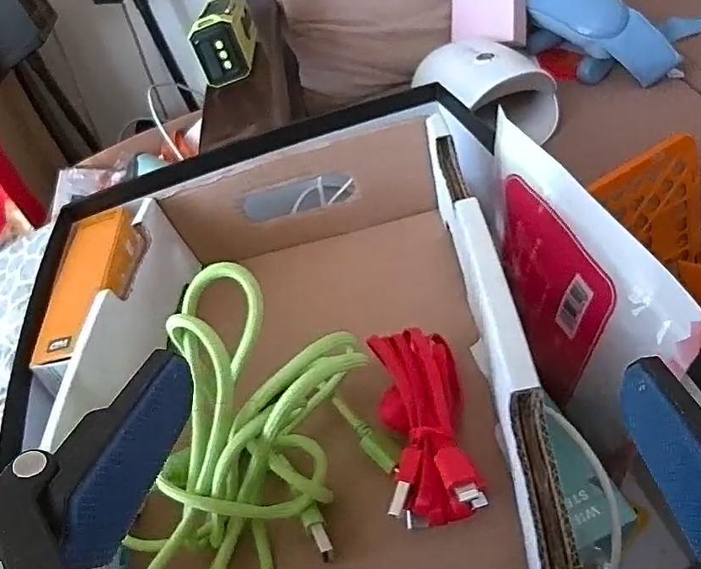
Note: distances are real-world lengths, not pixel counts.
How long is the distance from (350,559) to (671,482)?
0.424 feet

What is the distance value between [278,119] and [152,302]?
29.8 cm

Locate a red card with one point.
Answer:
(554,269)

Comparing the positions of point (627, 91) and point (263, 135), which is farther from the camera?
point (627, 91)

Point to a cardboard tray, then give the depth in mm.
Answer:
(352, 269), 283 mm

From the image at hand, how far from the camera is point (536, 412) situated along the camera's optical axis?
5.53 inches

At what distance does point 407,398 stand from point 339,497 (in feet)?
0.161

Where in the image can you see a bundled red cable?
[420, 429]

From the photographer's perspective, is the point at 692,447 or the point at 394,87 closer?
the point at 692,447

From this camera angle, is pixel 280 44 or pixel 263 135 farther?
pixel 280 44

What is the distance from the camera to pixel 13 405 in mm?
208

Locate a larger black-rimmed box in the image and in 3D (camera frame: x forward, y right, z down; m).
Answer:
[36,297], at (0.263, -0.182, 0.014)

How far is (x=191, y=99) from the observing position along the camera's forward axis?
42.02 inches

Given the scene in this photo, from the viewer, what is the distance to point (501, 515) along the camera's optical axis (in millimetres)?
164

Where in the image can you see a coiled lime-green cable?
(243,429)

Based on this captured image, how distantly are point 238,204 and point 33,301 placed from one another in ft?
0.448

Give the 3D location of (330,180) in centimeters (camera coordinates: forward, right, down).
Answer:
(28.6, -1.1, -5.8)

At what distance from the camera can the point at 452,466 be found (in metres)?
0.160

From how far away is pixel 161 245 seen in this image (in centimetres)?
28.8

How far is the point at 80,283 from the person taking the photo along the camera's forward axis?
0.270 metres

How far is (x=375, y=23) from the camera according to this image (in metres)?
0.746

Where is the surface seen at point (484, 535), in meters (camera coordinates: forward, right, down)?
(0.162, 0.044, 0.089)
